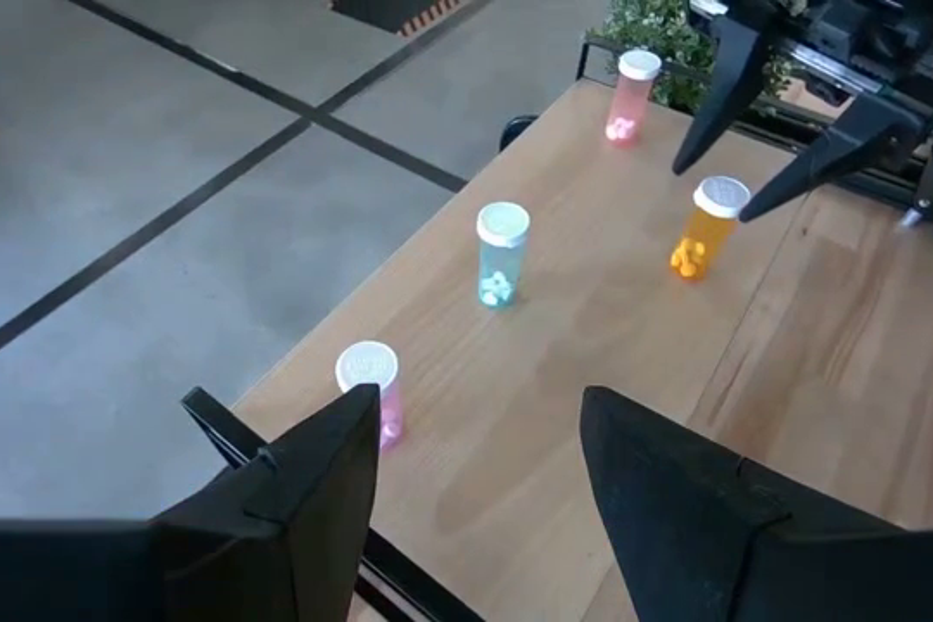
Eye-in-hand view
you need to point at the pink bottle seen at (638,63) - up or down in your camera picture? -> up
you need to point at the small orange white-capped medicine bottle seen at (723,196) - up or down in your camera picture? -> up
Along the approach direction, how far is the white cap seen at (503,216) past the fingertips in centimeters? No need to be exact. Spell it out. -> nineteen centimetres
